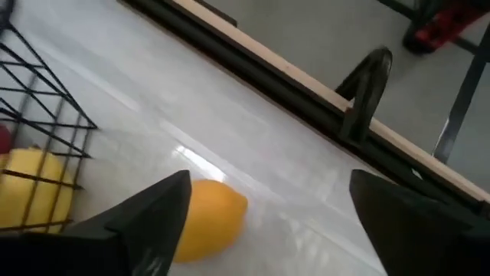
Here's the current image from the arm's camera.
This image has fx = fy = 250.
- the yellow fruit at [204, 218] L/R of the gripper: Left
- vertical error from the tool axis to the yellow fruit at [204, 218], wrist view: 0.053 m down
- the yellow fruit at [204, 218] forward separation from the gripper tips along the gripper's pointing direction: 0.042 m
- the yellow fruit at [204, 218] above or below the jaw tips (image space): Below
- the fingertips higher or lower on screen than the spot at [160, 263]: Higher
